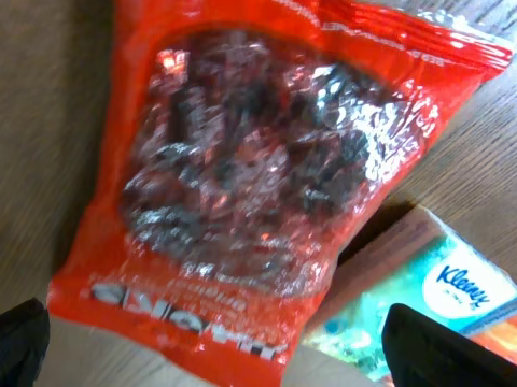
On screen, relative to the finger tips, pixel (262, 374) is lower.
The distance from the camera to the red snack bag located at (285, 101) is 10.3 centimeters.
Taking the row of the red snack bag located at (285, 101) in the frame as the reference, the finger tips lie below it.
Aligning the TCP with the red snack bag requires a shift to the right.
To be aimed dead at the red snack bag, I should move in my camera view up.
